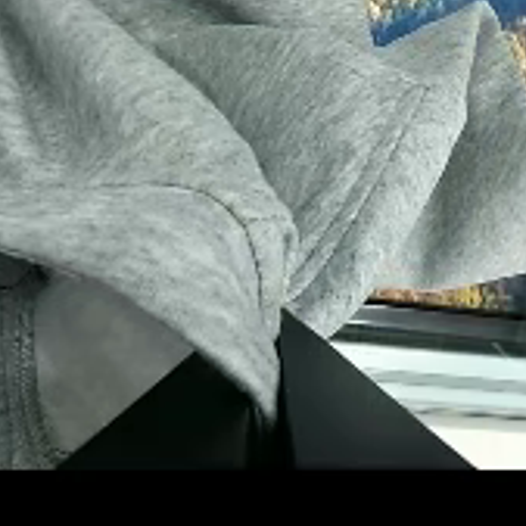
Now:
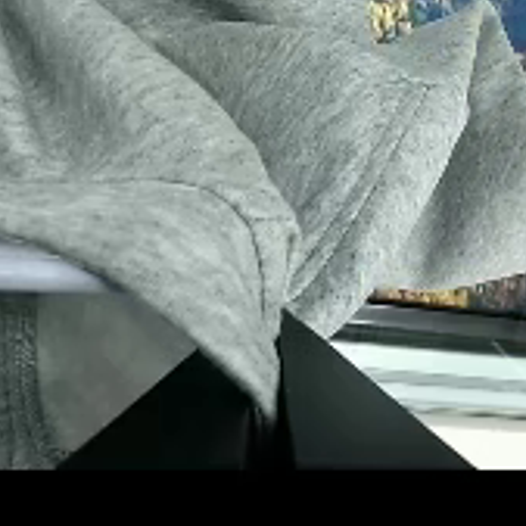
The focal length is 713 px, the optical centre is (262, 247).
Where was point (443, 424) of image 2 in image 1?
[440, 424]
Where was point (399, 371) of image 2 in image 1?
[397, 371]
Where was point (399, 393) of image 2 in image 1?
[398, 393]
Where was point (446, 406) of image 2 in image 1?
[443, 405]
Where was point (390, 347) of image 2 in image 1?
[387, 346]
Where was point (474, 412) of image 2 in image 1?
[470, 412]
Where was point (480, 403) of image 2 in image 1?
[478, 402]
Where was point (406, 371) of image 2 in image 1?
[402, 371]
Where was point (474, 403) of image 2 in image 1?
[471, 402]
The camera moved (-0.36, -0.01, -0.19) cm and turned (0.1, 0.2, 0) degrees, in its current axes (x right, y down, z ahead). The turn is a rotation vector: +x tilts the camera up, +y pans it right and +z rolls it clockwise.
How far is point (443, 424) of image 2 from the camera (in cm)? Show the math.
Match in image 1: (440, 424)
Lens distortion: small
Corrected for the turn = (440, 424) rotated by (-0.1, -0.2, 0) degrees = (437, 425)
Shift in x = 437 − 443 = -6 px, too small to triangulate
Depth ≈ 40.7 cm
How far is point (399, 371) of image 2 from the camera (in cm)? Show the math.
Match in image 1: (397, 371)
Lens distortion: small
Corrected for the turn = (397, 371) rotated by (-0.1, -0.2, 0) degrees = (394, 372)
Shift in x = 394 − 399 = -5 px, too small to triangulate
Depth ≈ 39.4 cm
